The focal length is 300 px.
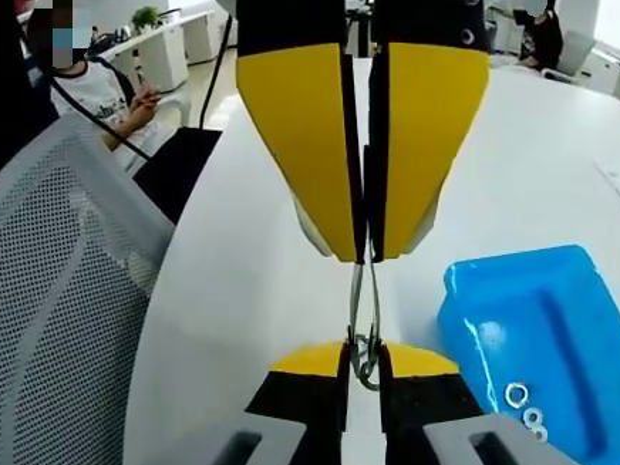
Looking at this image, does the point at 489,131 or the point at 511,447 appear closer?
the point at 511,447

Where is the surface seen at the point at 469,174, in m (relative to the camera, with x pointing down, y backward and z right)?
(-0.065, -0.302, 0.179)

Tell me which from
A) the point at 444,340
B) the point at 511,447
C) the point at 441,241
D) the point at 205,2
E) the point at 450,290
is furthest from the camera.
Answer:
the point at 205,2

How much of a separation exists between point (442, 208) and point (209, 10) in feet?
15.454

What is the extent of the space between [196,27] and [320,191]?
4.364 m

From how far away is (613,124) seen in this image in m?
0.396

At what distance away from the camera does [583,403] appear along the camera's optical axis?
0.391 ft

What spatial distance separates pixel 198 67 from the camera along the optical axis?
3474mm

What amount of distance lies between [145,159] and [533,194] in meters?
0.876

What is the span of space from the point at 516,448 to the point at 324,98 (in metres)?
0.084

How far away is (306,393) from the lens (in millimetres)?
76

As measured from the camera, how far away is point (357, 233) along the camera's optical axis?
2.64 inches

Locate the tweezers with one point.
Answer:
(361, 302)

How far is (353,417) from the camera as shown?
0.521 ft

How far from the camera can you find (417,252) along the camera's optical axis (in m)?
0.238

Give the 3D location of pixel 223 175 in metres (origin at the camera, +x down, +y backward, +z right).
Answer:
(-0.064, -0.337, -0.101)

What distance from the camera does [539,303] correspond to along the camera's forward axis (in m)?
0.183

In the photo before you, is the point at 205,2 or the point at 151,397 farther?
the point at 205,2
